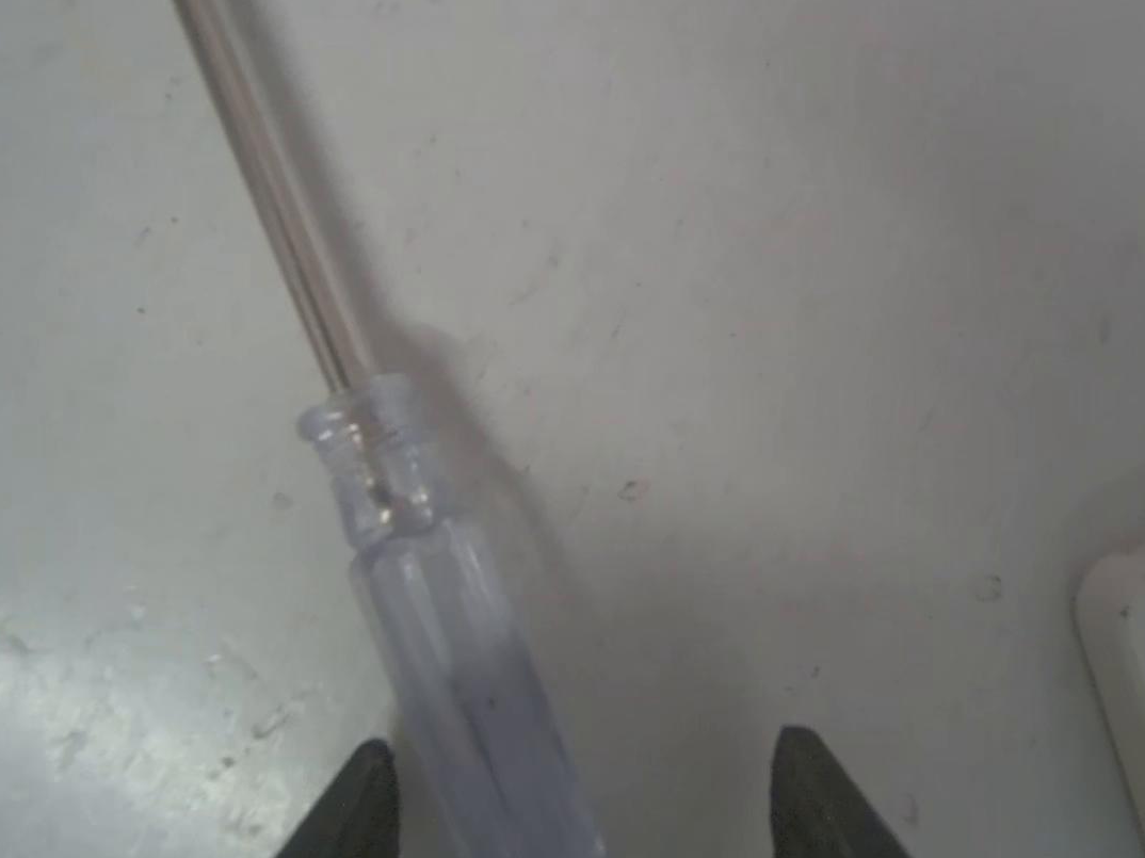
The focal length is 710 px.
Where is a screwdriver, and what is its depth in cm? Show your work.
Position in the image: (436, 606)
Edges: (308, 440), (416, 400)
Apparent span = sqrt((416 - 308)^2 + (440 - 400)^2) = 115 px
Real span ≈ 1.5 cm
Depth = focal length * real span / apparent span = 710 * 1.5 / 115 = 9.3 cm
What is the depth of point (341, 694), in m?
0.093
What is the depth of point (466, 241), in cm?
9.7
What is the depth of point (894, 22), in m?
0.104
